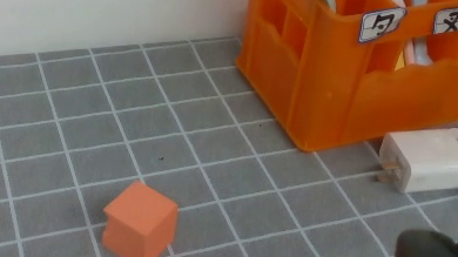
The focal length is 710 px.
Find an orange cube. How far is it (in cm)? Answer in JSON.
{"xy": [142, 216], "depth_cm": 47.3}
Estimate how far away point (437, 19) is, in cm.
54.6
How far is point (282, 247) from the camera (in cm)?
51.1
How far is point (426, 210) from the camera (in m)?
0.556
